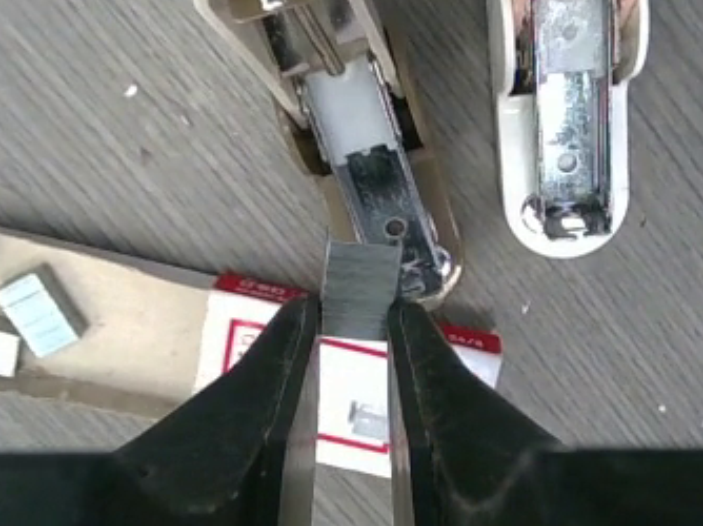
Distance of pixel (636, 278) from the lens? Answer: 194 millimeters
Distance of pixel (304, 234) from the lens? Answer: 194 millimeters
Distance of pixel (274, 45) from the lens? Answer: 146 millimeters
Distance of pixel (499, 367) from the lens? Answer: 205 millimeters
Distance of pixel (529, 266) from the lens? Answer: 194 millimeters
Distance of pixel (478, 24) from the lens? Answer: 174 millimeters
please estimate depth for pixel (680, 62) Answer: 175 millimeters
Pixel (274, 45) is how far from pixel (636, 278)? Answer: 104 millimeters
